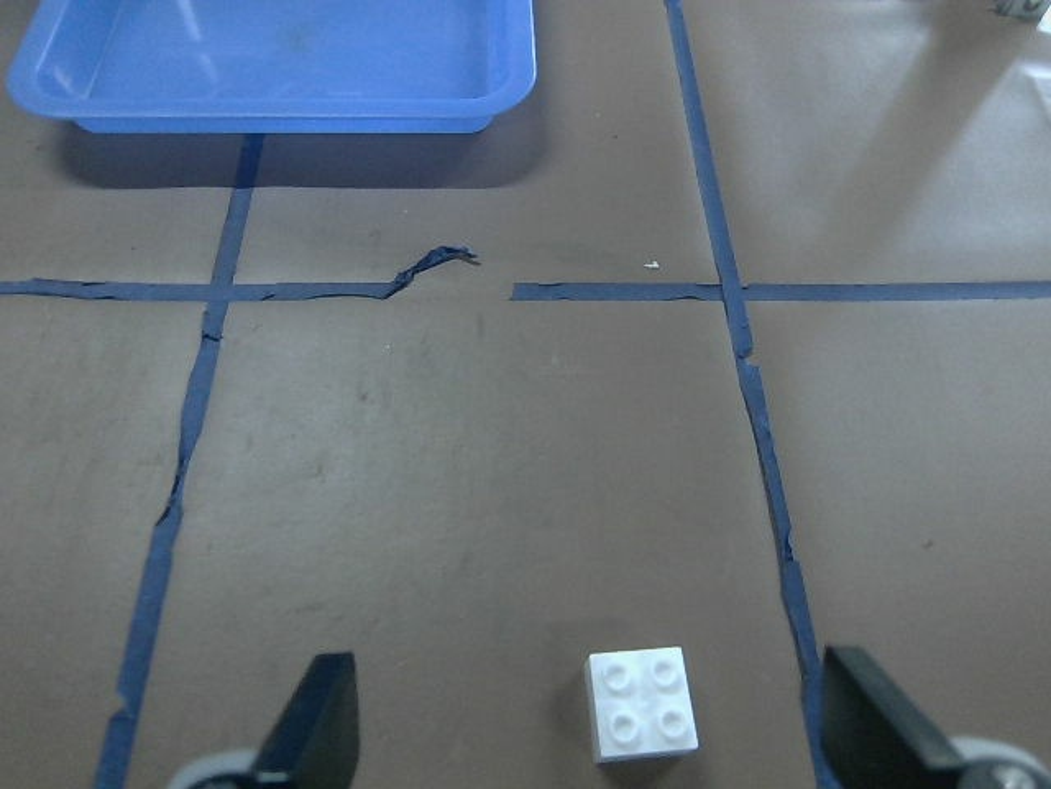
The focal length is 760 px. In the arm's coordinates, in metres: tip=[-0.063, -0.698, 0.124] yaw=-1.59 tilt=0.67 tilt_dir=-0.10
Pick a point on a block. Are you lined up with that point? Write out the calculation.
Block: at (641, 707)
Spot straight below the gripper: (545, 754)
Error right in the image ≈ 0.030 m
Error up in the image ≈ 0.011 m
Image right, in the arm's axes = (cos(yaw), sin(yaw)) = (cos(-1.59), sin(-1.59)) = (-0.019, -1.000)
Image up, in the arm's axes = (-sin(yaw), cos(yaw)) = (1.000, -0.019)
Move = error right × image right + error up × image up = 0.030 × (-0.019, -1.000) + 0.011 × (1.000, -0.019) = (0.010, -0.030) m
Target = tip + move = (-0.063, -0.698) + (0.010, -0.030) = (-0.053, -0.728) m
Length of the move = √(0.010² + (-0.030)²) = 0.032 m
Lined up (within 0.02 m)? 0.032 ≥ 0.02, so no
